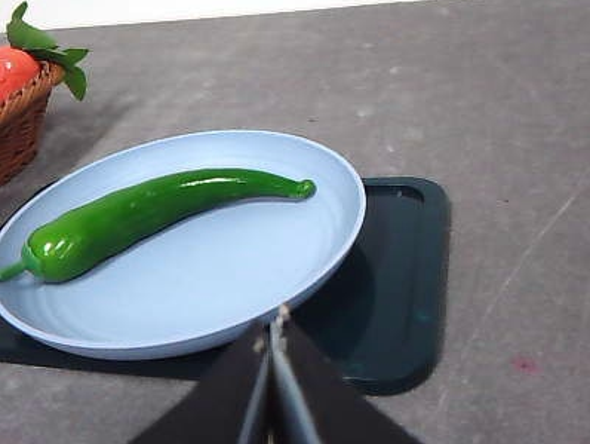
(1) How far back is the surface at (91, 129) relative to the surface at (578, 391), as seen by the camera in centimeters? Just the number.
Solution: 27.3
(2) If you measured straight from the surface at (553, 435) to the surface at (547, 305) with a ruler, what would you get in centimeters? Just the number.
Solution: 7.2
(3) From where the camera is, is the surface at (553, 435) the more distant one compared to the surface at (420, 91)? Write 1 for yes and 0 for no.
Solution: 0
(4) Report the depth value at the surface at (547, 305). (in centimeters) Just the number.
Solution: 30.8
